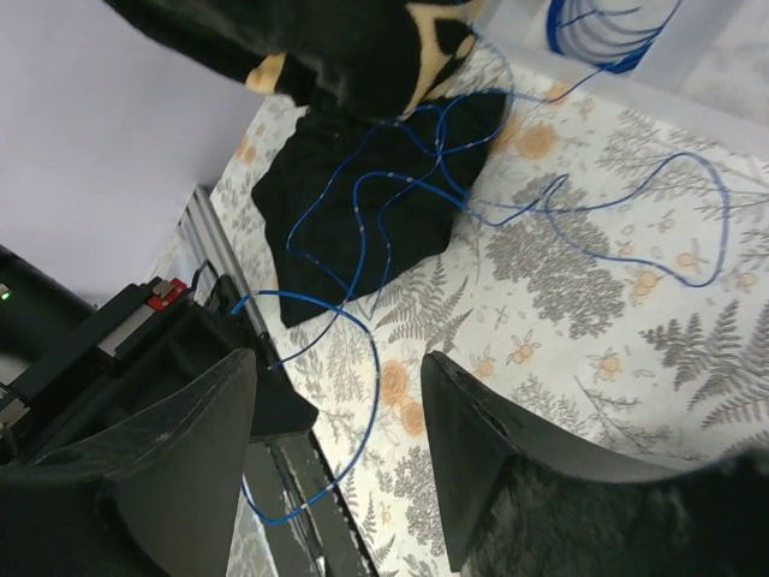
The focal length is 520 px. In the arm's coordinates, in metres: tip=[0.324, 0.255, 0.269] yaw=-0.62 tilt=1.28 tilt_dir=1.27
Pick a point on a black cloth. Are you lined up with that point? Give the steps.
Black cloth: pixel (327, 137)
Where the gripper would land if lowered straight down: (649, 400)
Error right in the picture: about -0.252 m
Error up in the picture: about 0.284 m
Picture right, in the arm's axes = (cos(yaw), sin(yaw)) = (cos(-0.62), sin(-0.62)) = (0.814, -0.581)
Picture up, in the arm's axes = (-sin(yaw), cos(yaw)) = (0.581, 0.814)
Move = error right * picture right + error up * picture up = -0.252 * (0.814, -0.581) + 0.284 * (0.581, 0.814) = (-0.040, 0.378) m
Goal = tip + move = (0.324, 0.255) + (-0.040, 0.378) = (0.284, 0.633) m
Distance to move = sqrt((-0.040)^2 + 0.378^2) = 0.380 m
Lined up (within 0.02 m)? 0.380 >= 0.02, so no
